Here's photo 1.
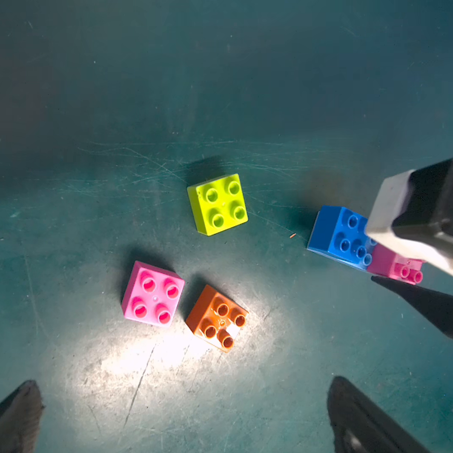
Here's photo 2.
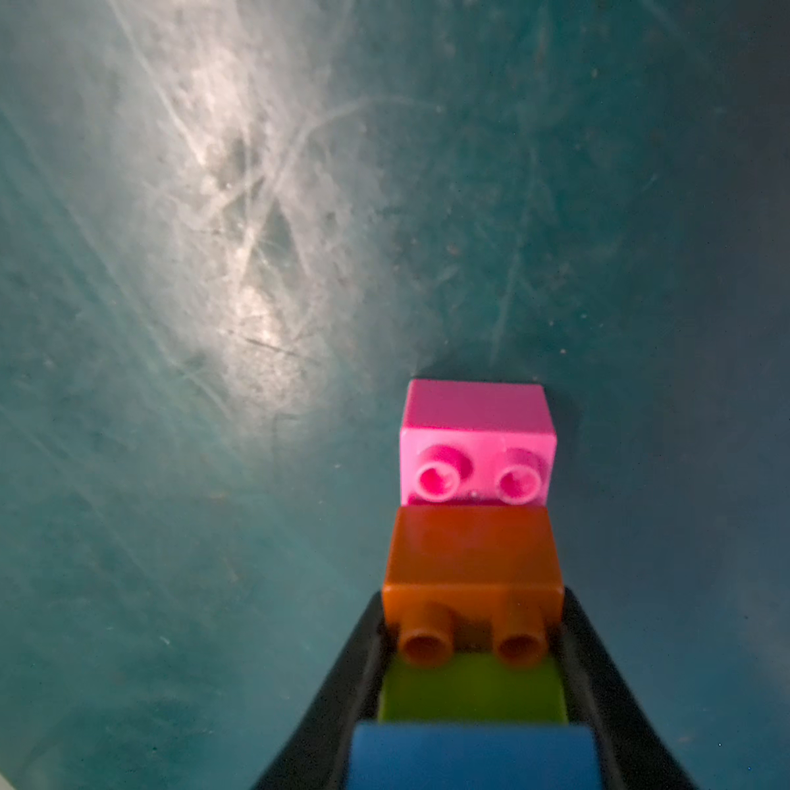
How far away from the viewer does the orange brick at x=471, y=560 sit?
8.1 centimetres from the camera.
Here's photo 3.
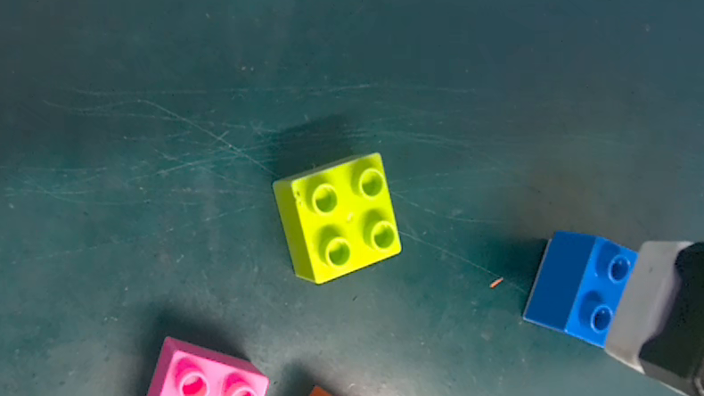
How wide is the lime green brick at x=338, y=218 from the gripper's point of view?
My estimate is 3.5 centimetres.
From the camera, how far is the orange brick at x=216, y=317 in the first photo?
The orange brick at x=216, y=317 in the first photo sits about 19.6 centimetres away.
